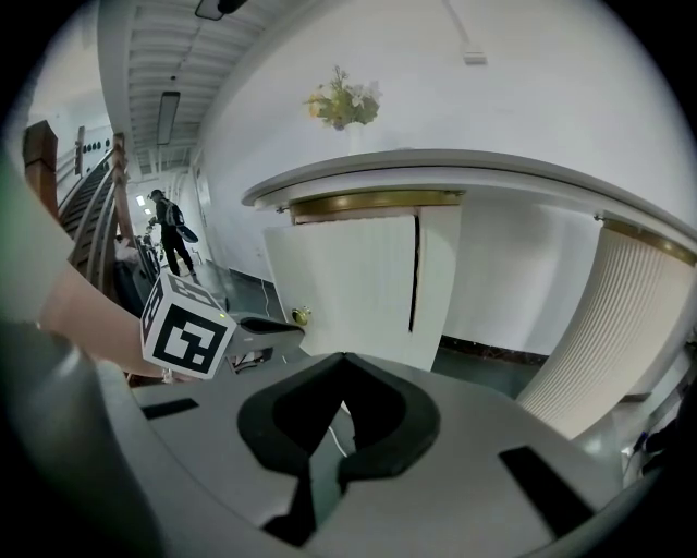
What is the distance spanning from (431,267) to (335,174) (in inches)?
8.17

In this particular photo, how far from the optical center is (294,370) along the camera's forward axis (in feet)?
0.27

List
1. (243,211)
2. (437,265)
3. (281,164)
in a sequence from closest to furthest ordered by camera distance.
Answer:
(437,265), (281,164), (243,211)

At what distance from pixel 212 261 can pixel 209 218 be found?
1136 millimetres

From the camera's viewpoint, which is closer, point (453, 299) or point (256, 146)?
point (453, 299)

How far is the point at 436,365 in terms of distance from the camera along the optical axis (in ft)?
2.34

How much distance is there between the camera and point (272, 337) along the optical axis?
0.642 feet

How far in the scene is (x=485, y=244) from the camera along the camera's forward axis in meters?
0.52

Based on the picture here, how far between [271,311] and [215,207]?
1.95m

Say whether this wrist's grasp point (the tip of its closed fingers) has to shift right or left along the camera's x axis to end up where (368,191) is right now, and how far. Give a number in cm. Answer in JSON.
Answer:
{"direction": "right", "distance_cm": 3.2}

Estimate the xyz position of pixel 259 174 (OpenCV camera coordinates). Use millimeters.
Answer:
(-696, -793, 1100)

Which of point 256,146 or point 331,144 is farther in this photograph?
point 256,146

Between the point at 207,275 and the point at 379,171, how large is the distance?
135.71 inches

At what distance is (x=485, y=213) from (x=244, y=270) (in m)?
2.35

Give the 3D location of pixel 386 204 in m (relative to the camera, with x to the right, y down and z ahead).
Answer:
(0.049, -0.090, 0.198)

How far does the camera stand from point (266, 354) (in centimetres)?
18.4

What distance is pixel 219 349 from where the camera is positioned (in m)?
0.12

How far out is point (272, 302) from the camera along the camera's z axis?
1.34m

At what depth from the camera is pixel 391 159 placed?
0.12 m

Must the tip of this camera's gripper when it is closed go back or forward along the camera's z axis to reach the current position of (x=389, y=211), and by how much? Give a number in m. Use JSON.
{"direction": "forward", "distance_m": 0.101}

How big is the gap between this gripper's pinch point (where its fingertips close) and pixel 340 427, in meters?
0.74

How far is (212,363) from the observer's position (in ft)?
0.37

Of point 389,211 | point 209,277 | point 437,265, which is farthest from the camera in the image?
point 209,277

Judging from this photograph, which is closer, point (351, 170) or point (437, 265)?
point (351, 170)

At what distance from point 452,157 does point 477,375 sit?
0.95 m

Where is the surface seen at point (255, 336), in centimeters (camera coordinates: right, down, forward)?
(-11.1, 7.4, 17.6)

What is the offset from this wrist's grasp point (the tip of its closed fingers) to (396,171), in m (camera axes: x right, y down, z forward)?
(0.050, -0.142, 0.019)
